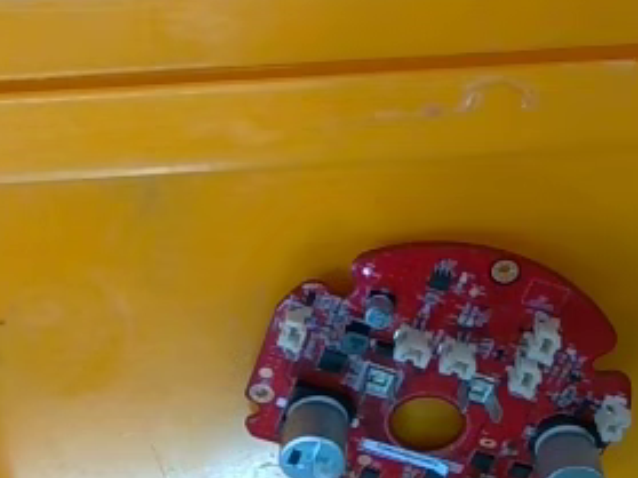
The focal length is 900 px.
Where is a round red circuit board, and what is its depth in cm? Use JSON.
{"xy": [469, 328], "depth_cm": 21.5}
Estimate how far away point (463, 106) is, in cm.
14.1
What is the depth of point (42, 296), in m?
0.221
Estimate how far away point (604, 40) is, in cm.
14.0
